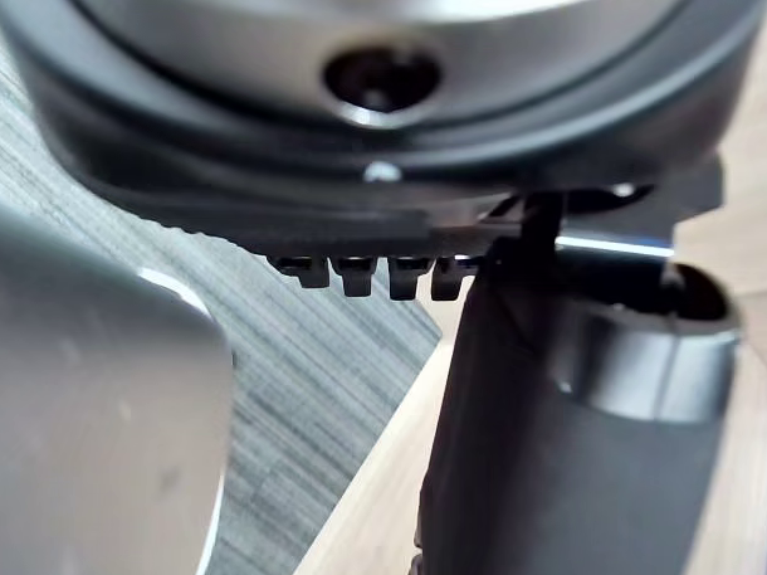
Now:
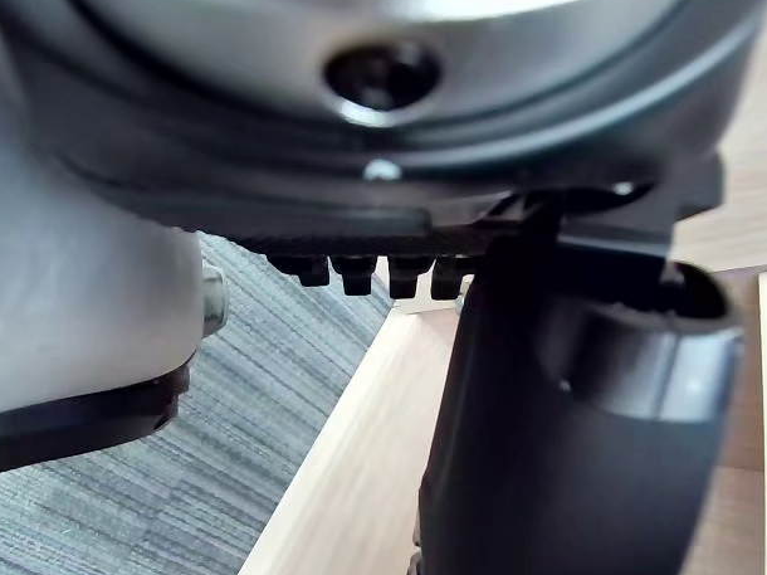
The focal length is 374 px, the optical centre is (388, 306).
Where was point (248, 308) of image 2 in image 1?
[328, 337]
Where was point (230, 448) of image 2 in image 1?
[312, 441]
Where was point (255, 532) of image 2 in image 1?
[327, 511]
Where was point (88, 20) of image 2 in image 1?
on the gripper
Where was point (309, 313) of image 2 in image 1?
[373, 342]
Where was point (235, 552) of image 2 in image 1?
[312, 524]
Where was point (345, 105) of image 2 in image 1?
moved
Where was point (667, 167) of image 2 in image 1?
on the gripper
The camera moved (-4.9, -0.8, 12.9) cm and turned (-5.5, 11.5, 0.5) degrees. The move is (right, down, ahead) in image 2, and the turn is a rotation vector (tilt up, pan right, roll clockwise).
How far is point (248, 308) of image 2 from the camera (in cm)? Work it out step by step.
Match in image 1: (328, 337)
Lens distortion: small
Without the rotation = (328, 337) rotated by (5.5, -11.5, -0.5) degrees = (248, 303)
Shift in y = 303 - 308 = -5 px, too small to triangulate
Depth ≈ 46.3 cm
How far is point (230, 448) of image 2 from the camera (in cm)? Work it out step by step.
Match in image 1: (312, 441)
Lens distortion: small
Without the rotation = (312, 441) rotated by (5.5, -11.5, -0.5) degrees = (234, 410)
Shift in y = 410 - 448 = -38 px
Pixels from centre = 410 - 306 = 104 px
Depth = (focal length * move down - pixels from centre * move ahead) / shift = (374 * (-0.8) - 104 * 12.9) / (-38) = (-299.2 - 1341.6) / (-38) = -1640.8 / (-38) = 43.2 cm
